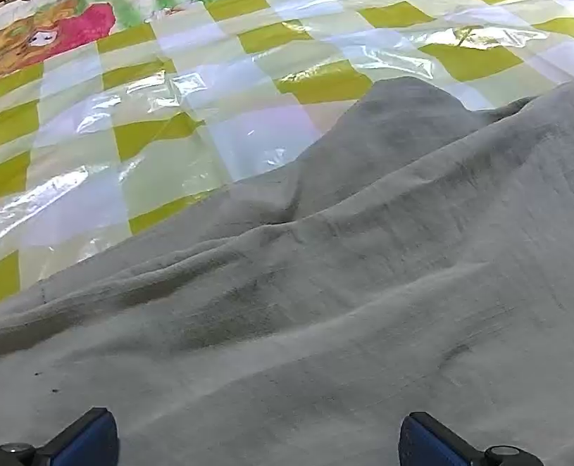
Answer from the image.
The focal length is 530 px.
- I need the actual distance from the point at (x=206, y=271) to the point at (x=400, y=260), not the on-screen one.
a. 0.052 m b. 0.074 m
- b
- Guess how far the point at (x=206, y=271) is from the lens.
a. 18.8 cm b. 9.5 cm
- a
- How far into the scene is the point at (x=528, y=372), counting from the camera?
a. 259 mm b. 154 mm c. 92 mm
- b
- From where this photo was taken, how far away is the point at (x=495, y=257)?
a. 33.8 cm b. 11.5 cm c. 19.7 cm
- c
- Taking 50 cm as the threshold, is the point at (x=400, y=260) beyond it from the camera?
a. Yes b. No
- b
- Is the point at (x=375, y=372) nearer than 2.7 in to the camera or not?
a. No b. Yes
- a
